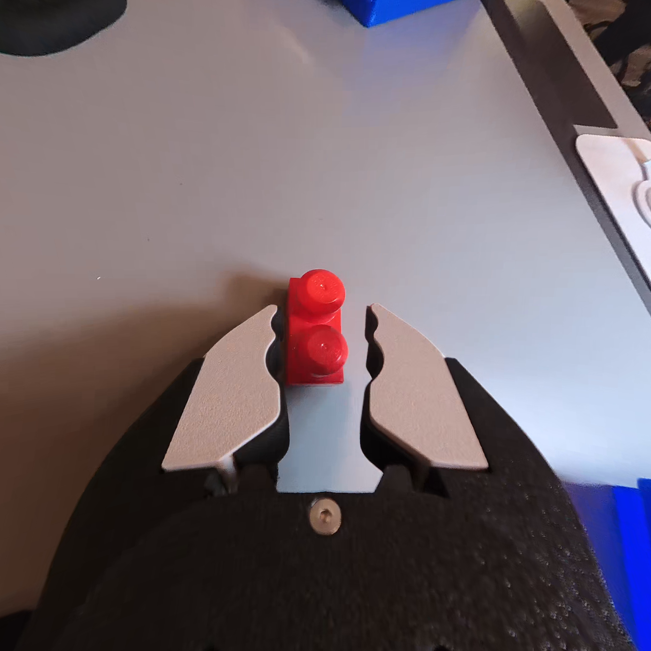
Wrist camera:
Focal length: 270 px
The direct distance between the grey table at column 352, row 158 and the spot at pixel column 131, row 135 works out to 162 mm.
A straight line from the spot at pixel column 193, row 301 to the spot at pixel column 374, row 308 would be 111 mm long.
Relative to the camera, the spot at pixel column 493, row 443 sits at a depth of 66 mm.
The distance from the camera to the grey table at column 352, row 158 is 231 mm.
